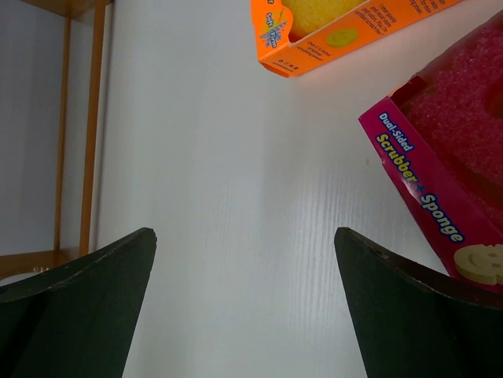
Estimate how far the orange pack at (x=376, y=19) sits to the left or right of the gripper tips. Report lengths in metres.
0.073 m to the right

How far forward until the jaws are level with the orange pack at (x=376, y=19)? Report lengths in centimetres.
around 10.2 cm

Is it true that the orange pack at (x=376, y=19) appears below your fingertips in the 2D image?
no

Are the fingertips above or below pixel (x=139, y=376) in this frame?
above

